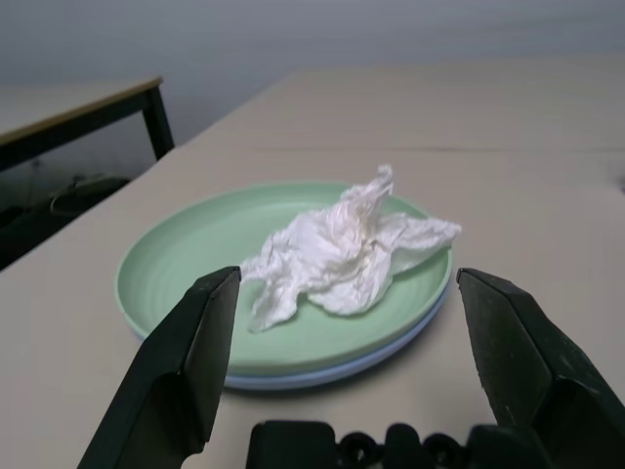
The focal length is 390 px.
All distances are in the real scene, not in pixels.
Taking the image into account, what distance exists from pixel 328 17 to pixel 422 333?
1.31 metres

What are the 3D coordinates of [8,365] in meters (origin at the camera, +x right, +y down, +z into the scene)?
(-0.171, 0.071, 0.213)

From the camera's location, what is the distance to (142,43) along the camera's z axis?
145.8 centimetres

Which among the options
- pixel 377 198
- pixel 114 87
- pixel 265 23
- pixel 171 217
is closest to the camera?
pixel 377 198

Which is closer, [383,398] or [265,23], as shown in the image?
[383,398]

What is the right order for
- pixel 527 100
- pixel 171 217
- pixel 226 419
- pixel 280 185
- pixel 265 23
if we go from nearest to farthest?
1. pixel 226 419
2. pixel 171 217
3. pixel 280 185
4. pixel 527 100
5. pixel 265 23

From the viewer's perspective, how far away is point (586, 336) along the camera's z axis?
195 mm

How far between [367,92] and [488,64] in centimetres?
34.0

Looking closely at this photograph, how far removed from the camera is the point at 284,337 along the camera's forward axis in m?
0.19

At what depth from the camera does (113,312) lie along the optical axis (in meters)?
0.24

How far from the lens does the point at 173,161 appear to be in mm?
491

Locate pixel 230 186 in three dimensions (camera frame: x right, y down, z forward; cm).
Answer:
(-8.6, -5.6, 40.3)

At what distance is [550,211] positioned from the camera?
0.30 metres

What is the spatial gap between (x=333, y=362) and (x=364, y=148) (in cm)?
35.1

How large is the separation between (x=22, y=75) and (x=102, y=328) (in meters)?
1.97

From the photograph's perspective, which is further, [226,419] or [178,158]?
[178,158]

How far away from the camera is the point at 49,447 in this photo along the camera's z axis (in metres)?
0.17

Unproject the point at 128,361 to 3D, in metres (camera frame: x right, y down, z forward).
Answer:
(-0.101, 0.066, 0.208)

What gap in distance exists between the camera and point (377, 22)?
48.38 inches

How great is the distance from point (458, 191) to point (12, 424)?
0.34 meters

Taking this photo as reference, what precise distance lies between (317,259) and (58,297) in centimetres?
18.9

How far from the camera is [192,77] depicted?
150.0 cm

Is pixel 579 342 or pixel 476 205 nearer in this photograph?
pixel 579 342
